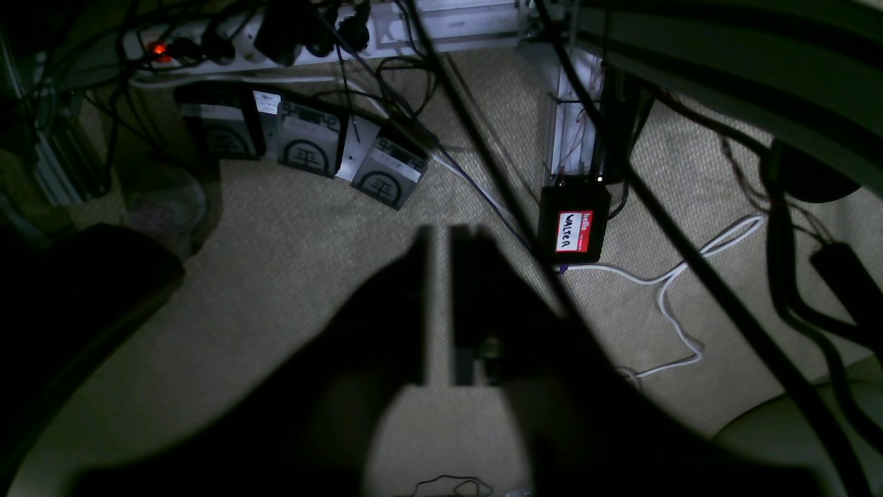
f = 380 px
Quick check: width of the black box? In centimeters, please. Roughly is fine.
10 cm
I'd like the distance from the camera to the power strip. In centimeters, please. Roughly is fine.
42 cm
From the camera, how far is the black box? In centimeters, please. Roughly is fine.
58 cm
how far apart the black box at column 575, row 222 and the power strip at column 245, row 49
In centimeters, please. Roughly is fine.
49 cm
